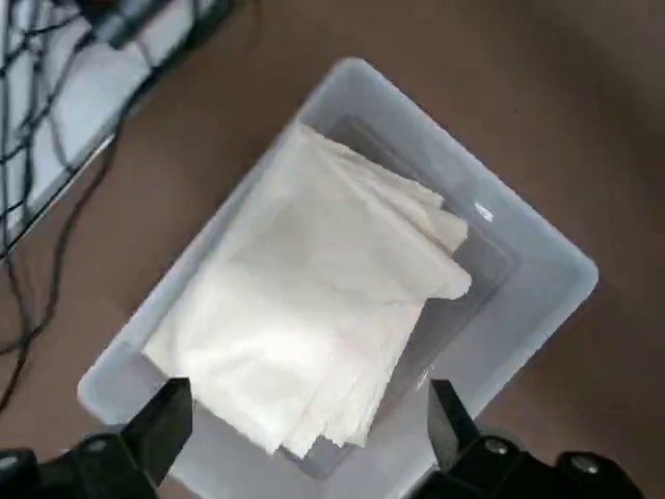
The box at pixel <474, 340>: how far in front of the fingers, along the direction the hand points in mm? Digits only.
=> 210
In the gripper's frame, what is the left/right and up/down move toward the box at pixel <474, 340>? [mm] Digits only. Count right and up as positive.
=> 133, -54
